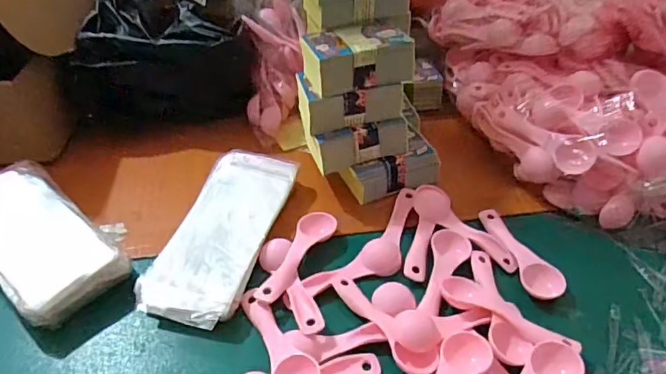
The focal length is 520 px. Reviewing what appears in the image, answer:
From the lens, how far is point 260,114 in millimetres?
610

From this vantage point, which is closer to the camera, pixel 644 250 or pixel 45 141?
pixel 644 250

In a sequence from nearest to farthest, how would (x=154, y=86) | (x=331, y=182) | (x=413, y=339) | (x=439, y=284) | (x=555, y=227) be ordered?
(x=413, y=339) < (x=439, y=284) < (x=555, y=227) < (x=331, y=182) < (x=154, y=86)

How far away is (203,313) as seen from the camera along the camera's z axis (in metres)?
0.418

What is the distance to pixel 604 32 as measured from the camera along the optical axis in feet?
1.878

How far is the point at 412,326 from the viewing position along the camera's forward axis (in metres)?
0.407

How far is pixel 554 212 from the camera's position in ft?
1.717

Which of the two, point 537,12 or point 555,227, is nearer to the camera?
point 555,227

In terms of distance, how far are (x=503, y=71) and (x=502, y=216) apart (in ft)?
0.593

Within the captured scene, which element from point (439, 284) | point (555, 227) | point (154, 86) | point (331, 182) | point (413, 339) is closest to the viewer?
point (413, 339)

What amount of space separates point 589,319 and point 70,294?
42.4 cm

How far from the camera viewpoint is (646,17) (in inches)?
21.63

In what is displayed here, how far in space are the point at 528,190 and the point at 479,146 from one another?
0.085 m

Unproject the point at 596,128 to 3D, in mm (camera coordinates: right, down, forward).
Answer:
(244, -54, 480)

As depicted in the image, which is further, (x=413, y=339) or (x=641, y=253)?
(x=641, y=253)

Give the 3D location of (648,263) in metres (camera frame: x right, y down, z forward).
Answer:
(0.288, 0.070, 0.475)

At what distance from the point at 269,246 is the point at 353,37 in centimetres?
20.9

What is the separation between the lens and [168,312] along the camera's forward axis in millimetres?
419

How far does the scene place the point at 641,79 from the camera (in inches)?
20.21

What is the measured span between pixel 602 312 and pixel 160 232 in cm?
41.0

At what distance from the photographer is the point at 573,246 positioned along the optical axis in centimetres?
48.3

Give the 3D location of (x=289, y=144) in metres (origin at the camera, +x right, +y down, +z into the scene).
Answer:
(-0.051, -0.049, 0.603)

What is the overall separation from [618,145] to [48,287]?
1.664 ft
